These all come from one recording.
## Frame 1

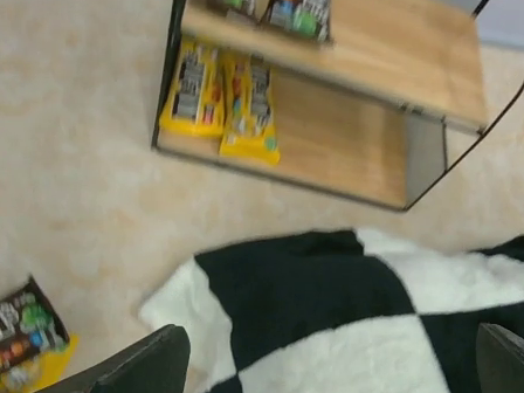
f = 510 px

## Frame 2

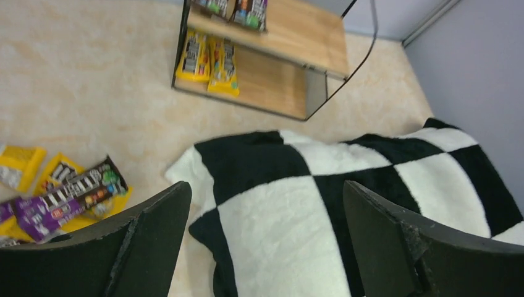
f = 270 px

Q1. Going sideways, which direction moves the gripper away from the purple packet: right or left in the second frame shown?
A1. right

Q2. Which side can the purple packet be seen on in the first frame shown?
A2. left

